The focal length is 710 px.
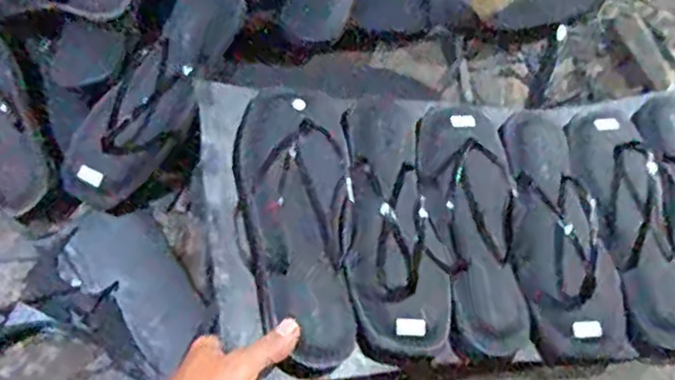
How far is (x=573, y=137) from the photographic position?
717 millimetres

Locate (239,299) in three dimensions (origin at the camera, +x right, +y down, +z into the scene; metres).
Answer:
(-0.075, 0.083, 0.557)

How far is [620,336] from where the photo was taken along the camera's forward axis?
0.622 m

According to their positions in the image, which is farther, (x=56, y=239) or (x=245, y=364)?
(x=56, y=239)

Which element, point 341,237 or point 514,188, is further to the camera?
point 514,188

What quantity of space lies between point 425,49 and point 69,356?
1.524ft

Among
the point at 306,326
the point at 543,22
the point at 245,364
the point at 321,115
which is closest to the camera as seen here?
the point at 245,364

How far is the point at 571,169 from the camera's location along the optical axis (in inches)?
27.32

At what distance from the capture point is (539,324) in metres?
0.613

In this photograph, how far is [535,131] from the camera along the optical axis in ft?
2.359

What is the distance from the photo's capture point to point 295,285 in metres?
0.578

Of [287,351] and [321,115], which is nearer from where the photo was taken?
[287,351]

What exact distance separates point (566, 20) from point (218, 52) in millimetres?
420

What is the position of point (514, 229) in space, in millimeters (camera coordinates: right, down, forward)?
(164, 36, 651)

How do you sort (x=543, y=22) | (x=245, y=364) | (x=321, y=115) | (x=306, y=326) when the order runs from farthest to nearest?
1. (x=543, y=22)
2. (x=321, y=115)
3. (x=306, y=326)
4. (x=245, y=364)

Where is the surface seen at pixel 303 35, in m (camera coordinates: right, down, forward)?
(-0.035, -0.162, 0.731)

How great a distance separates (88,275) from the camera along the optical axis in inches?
25.92

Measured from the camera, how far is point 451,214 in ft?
2.043

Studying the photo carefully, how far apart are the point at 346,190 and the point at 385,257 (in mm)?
68

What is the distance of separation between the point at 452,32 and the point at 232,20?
0.848ft

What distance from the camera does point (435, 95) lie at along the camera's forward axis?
28.89 inches

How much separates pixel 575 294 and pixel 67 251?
1.525 ft

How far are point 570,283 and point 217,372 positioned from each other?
0.325m
